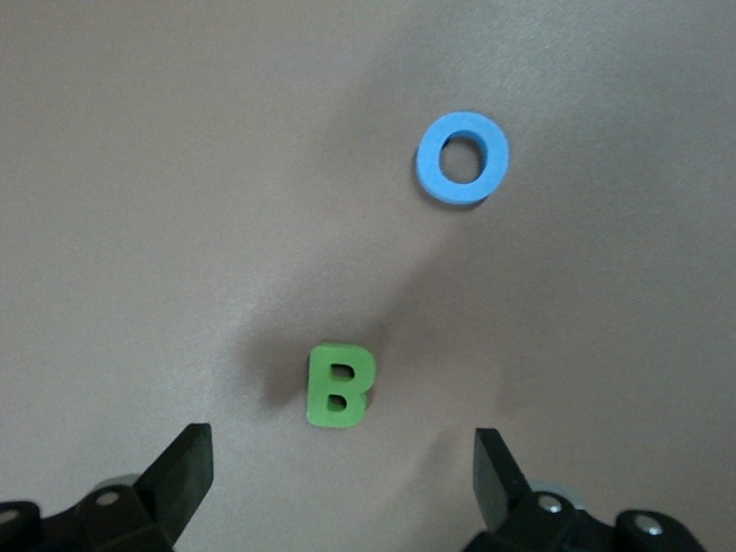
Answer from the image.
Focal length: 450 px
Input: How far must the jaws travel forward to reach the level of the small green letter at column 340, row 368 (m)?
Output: Around 0.012 m forward.
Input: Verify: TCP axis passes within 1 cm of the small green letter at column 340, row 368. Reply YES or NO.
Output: NO
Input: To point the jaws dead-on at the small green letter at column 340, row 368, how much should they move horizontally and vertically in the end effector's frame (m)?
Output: It's 0.002 m left and 0.027 m up in the gripper's frame.
